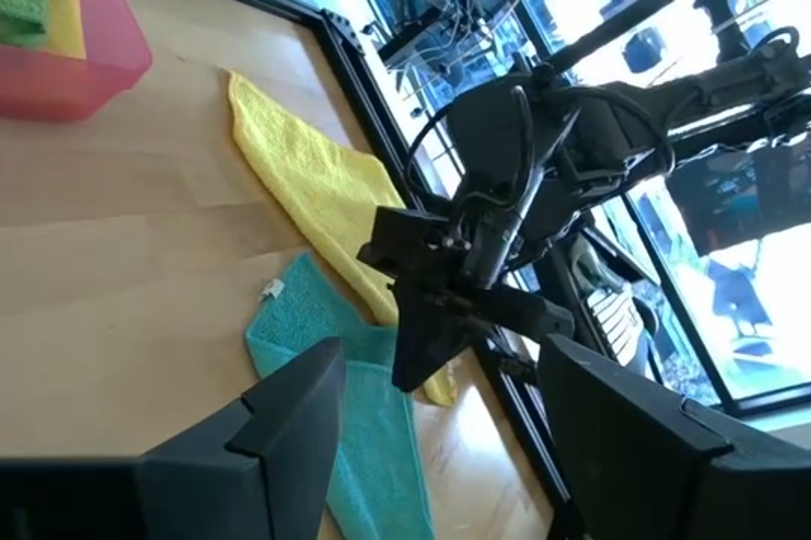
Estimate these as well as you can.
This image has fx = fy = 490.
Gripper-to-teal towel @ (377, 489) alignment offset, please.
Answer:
The offset is 2.1cm to the left and 23.6cm down.
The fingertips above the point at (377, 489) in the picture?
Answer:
Yes.
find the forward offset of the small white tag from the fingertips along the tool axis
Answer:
27.3cm from the fingertips.
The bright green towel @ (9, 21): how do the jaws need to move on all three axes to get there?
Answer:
Looks like 20.7cm to the left, 9.4cm up and 18.1cm forward.
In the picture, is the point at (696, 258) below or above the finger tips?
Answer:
The point at (696, 258) appears above the finger tips in the picture.
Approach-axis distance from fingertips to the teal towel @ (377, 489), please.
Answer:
20.9cm more.
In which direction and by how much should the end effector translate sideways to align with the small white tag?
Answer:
10.6cm to the left.
